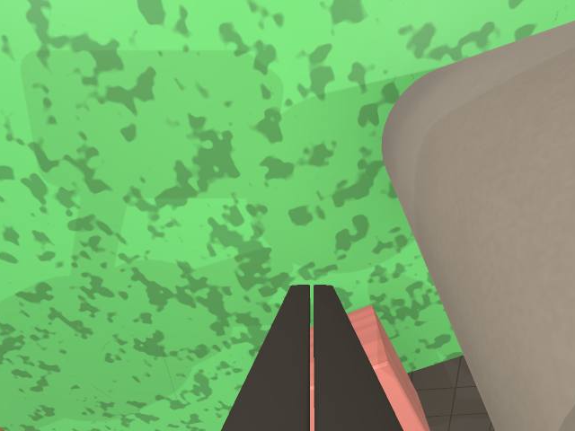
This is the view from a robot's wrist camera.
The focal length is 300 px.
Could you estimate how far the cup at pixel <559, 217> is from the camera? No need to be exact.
21 millimeters

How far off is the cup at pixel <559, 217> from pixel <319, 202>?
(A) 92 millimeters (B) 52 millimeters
A

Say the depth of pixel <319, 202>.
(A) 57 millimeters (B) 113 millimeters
B

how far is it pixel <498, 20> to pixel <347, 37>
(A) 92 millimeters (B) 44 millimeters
B

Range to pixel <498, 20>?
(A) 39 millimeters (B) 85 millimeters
B

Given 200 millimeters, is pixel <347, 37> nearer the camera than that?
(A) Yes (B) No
A

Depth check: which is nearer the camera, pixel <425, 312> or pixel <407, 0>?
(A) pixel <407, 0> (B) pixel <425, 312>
A

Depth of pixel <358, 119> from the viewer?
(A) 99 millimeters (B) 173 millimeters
A

